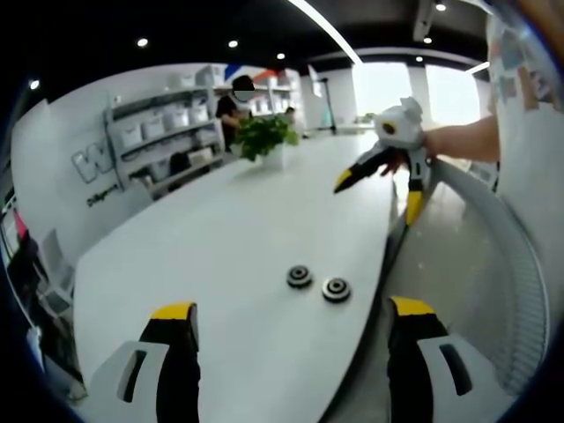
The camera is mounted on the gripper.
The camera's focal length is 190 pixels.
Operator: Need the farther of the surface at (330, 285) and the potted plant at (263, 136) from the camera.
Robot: The potted plant at (263, 136).
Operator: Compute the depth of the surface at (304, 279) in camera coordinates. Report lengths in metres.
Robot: 0.285 m.
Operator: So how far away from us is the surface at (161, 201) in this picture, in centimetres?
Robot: 92.7 cm.
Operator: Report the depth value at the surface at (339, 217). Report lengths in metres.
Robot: 0.456 m.
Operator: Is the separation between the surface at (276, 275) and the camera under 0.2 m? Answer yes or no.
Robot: No.
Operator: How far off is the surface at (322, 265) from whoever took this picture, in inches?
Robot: 13.0 in.
